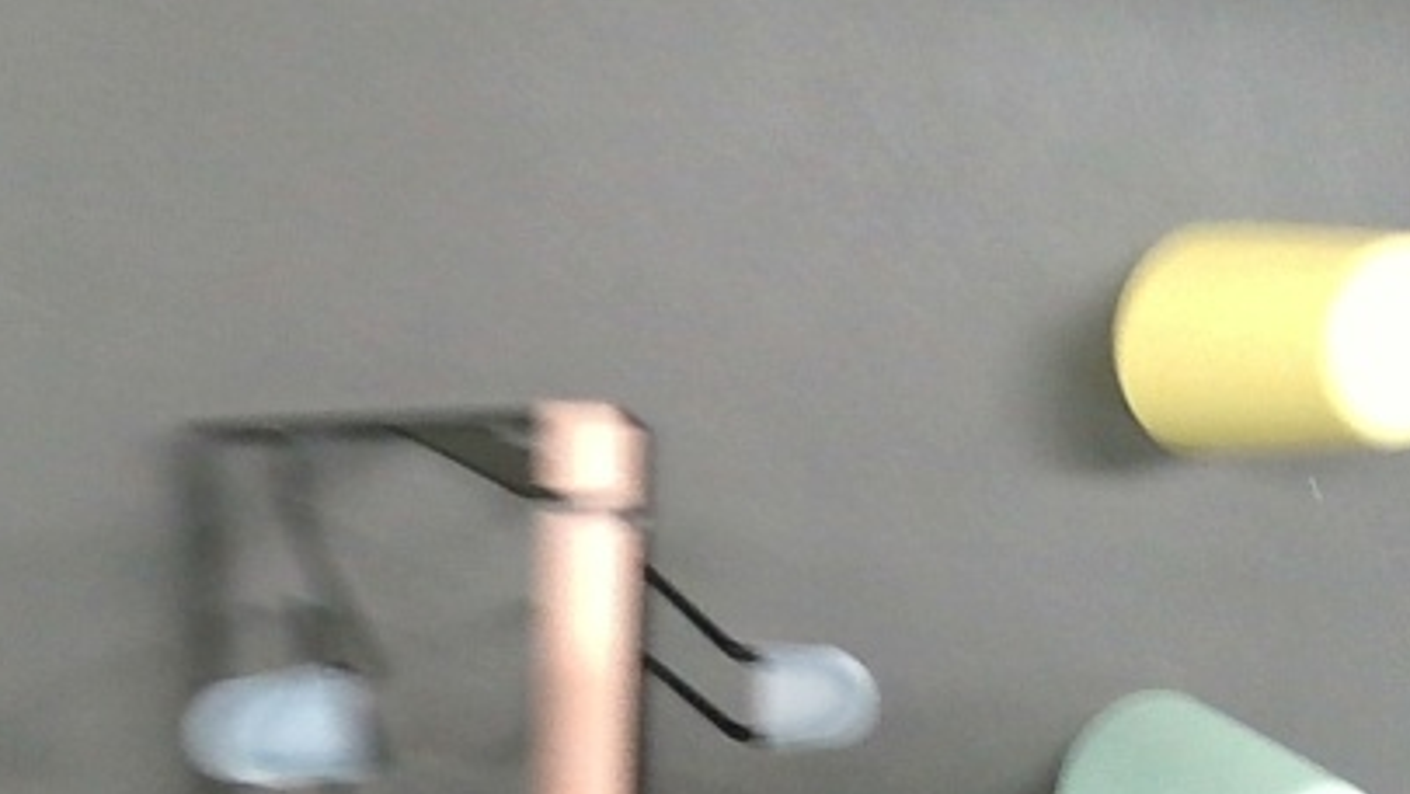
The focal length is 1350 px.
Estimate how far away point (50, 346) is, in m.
0.37
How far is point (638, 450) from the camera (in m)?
0.42
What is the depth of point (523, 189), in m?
0.40
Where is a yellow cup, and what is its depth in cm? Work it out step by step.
Pixel: (1262, 339)
Opposite edges: (1298, 228), (1298, 450)
Size in the image = 450 - 228 = 222 px
Physical size: about 7.1 cm
Depth = focal length * physical size / size in the image = 1350 * 7.1 / 222 = 43.2 cm
